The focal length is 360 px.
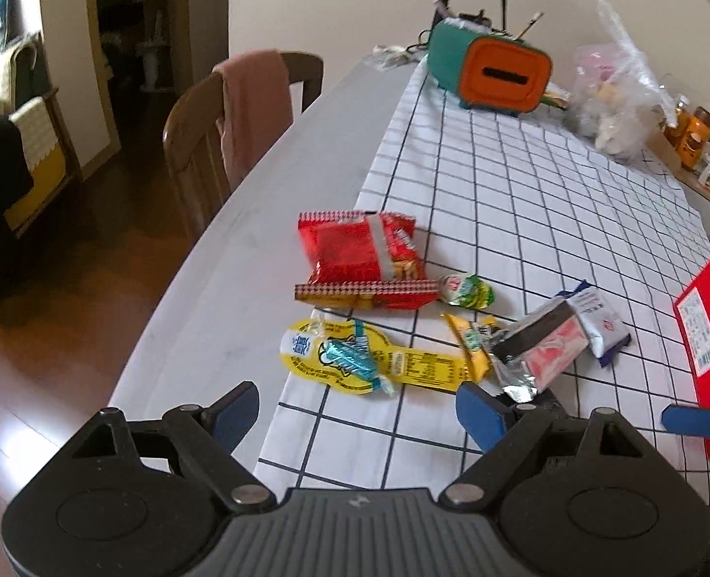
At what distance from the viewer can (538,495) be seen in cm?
5.3

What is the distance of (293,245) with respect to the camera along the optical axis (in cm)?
30.9

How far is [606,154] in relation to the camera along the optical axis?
1.877ft

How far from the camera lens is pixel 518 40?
47.0cm

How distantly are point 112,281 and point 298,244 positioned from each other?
4.021 ft

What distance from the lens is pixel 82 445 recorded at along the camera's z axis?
2.53 inches

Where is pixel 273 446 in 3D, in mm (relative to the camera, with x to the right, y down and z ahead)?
(-49, 95, 200)

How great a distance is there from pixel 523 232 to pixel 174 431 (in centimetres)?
37.6

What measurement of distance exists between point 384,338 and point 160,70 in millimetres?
3163

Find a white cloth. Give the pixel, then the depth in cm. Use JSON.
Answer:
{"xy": [532, 204], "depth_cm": 40.3}

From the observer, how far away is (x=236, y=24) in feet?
2.899

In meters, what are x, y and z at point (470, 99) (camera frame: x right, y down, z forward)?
(0.198, -0.328, 0.545)

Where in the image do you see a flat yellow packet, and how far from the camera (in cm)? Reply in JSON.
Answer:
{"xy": [431, 369], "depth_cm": 23.5}

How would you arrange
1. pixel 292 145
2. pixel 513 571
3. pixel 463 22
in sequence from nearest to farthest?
pixel 513 571 < pixel 292 145 < pixel 463 22

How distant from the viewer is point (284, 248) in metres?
0.304

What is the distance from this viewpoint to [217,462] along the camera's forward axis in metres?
0.067

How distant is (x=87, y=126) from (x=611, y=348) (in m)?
2.196

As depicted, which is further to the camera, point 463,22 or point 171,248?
point 171,248

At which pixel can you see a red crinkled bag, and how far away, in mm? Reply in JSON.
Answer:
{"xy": [357, 257], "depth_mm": 259}

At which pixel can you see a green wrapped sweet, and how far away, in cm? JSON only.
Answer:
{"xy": [467, 289], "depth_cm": 27.5}

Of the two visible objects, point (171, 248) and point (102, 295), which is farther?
point (171, 248)
